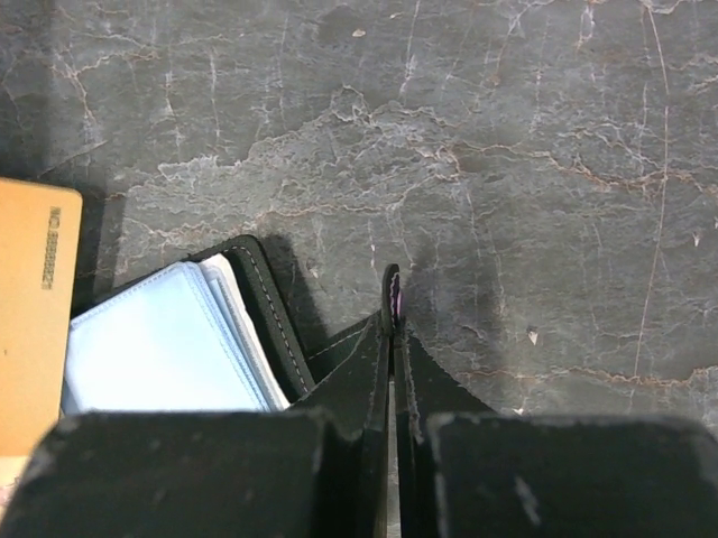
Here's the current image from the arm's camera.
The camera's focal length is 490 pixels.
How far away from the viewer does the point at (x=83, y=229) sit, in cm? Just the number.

16.9

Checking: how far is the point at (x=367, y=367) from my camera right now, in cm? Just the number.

10.0

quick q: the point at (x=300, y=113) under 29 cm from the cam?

yes

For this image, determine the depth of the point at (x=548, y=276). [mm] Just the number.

146

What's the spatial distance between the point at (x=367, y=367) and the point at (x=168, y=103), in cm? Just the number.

11.5

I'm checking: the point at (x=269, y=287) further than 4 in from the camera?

yes

